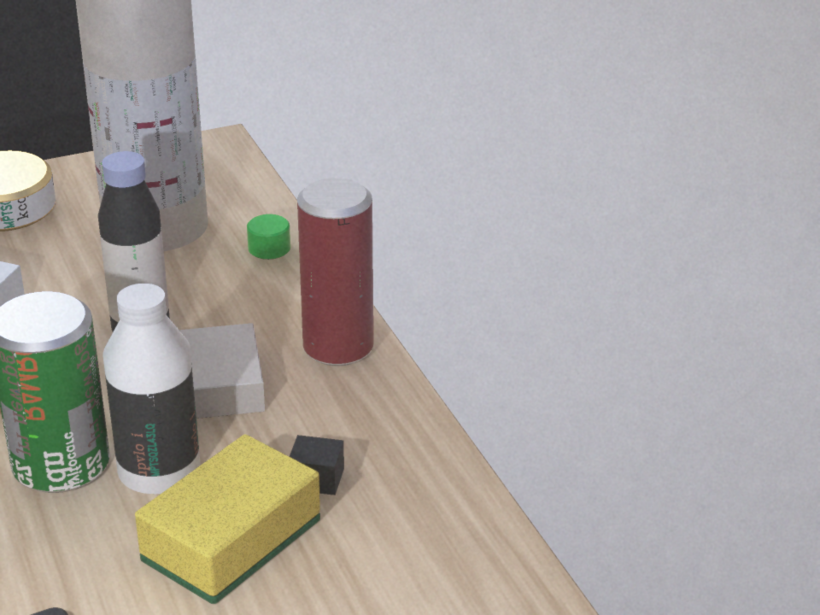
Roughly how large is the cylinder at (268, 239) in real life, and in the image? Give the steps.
Real span: about 3.8 cm
Edges: (268, 214), (268, 259)
Span in pixels = 259 - 214 = 45 px
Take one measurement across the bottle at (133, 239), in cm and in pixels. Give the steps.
Real span: about 4.4 cm
Edges: (100, 243), (162, 236)
Span in pixels = sqrt((162 - 100)^2 + (243 - 236)^2) = 62 px
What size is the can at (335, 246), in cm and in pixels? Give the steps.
Real span: about 14.0 cm
Edges: (334, 178), (337, 365)
Span in pixels = sqrt((337 - 334)^2 + (365 - 178)^2) = 187 px
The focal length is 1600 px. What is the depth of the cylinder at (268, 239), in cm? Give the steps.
Distance = focal length * real span / span in pixels = 1600 * 3.8 / 45 = 135.1 cm
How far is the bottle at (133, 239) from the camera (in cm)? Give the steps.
Distance = focal length * real span / span in pixels = 1600 * 4.4 / 62 = 113.5 cm
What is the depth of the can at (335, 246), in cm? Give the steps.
Distance = focal length * real span / span in pixels = 1600 * 14.0 / 187 = 119.8 cm
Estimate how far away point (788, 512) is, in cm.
201.3
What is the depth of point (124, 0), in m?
1.190
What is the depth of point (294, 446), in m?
1.066
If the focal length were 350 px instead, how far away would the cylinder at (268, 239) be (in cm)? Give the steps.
Distance = focal length * real span / span in pixels = 350 * 3.8 / 45 = 29.6 cm
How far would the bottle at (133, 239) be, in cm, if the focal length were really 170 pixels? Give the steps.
Distance = focal length * real span / span in pixels = 170 * 4.4 / 62 = 12.1 cm
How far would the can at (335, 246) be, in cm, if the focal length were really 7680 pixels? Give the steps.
Distance = focal length * real span / span in pixels = 7680 * 14.0 / 187 = 575.0 cm
